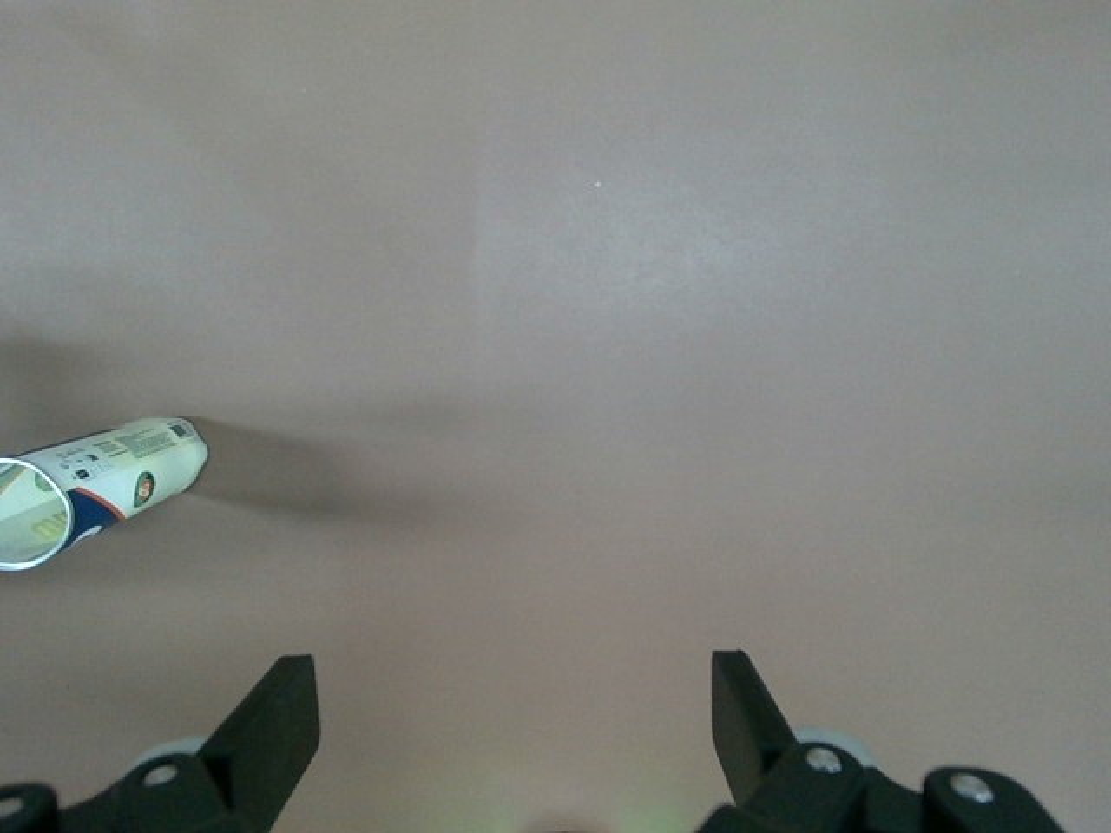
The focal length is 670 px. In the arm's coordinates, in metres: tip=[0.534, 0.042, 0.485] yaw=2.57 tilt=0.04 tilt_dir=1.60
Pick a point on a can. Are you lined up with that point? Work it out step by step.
Can: pixel (66, 490)
Going straight down, the gripper lands at: (532, 408)
Gap right in the picture ≈ -0.299 m
Gap up in the picture ≈ -0.022 m
Picture right, in the arm's axes = (cos(yaw), sin(yaw)) = (cos(2.57), sin(2.57)) = (-0.841, 0.541)
Picture up, in the arm's axes = (-sin(yaw), cos(yaw)) = (-0.541, -0.841)
Move = gap right × picture right + gap up × picture up = -0.299 × (-0.841, 0.541) + (-0.022) × (-0.541, -0.841) = (0.263, -0.143) m
New position = tip + move = (0.534, 0.042) + (0.263, -0.143) = (0.797, -0.101) m
Distance to move = √(0.263² + (-0.143)²) = 0.299 m
Lined up (within 0.02 m)? 0.299 ≥ 0.02, so no
